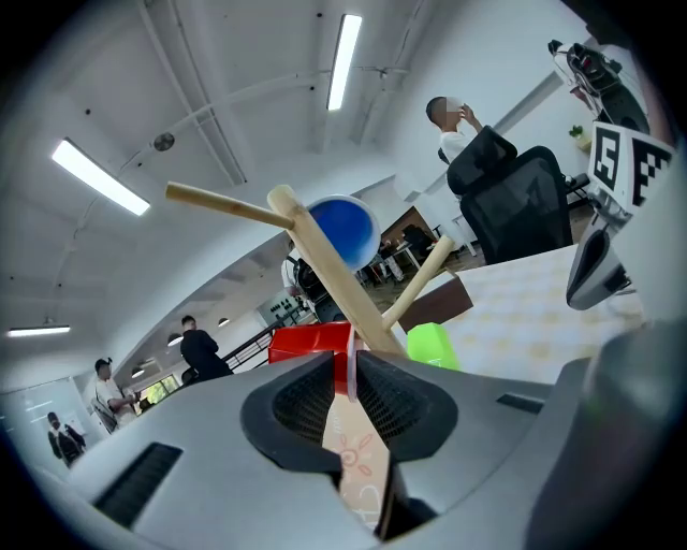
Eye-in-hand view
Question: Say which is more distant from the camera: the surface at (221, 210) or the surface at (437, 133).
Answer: the surface at (437, 133)

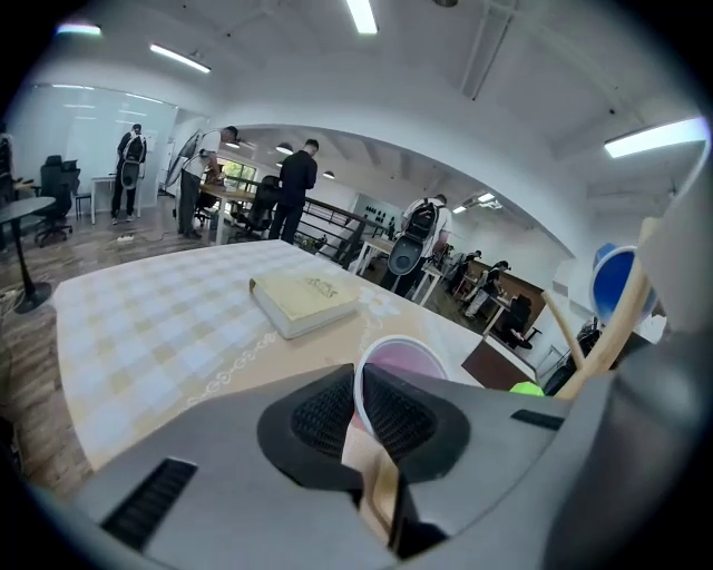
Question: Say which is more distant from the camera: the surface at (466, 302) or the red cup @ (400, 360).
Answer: the surface at (466, 302)

